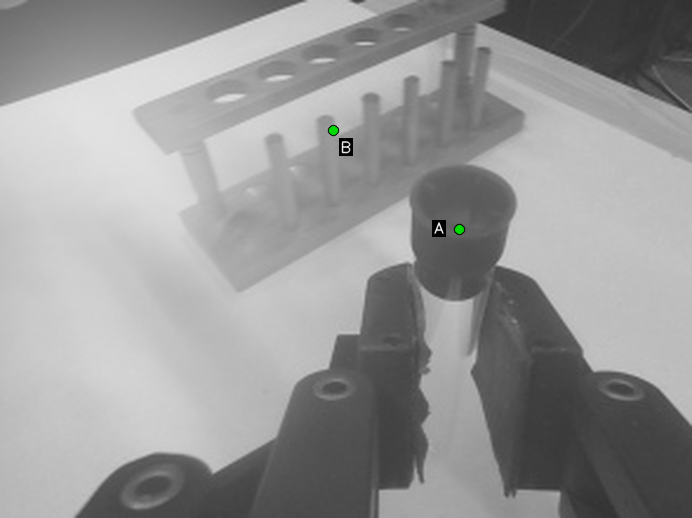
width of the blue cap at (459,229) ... 1.2cm
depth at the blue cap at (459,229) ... 6.5cm
